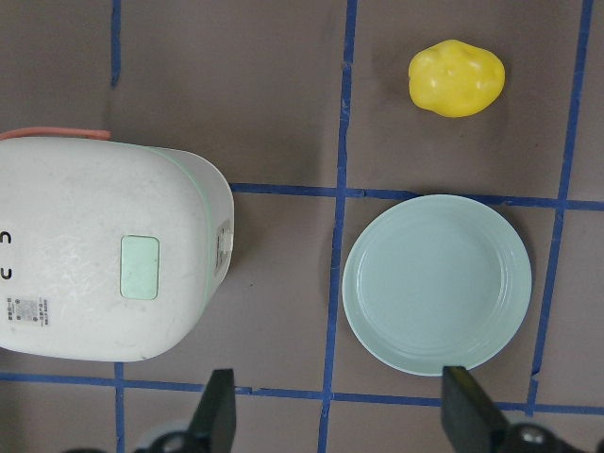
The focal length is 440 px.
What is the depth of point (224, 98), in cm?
46.2
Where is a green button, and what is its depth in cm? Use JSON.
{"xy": [139, 249], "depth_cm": 30.0}
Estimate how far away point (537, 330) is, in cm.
49.4
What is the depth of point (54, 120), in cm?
46.9
